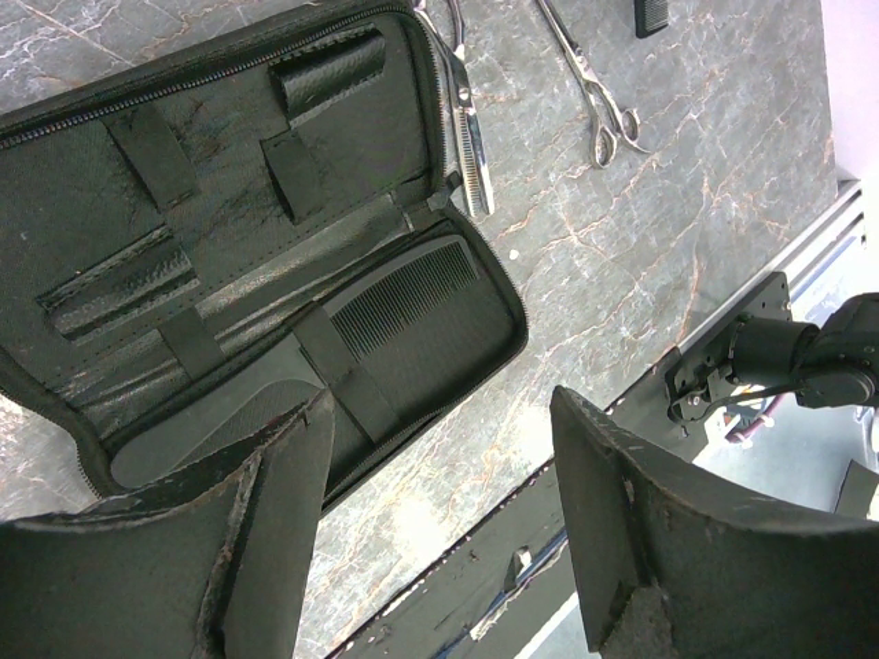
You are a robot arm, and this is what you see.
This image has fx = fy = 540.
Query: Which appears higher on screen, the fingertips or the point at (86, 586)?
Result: The fingertips are higher in the frame.
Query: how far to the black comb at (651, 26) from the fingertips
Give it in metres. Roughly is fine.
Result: Looks like 0.37 m.
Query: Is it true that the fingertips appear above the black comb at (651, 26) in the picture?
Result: No.
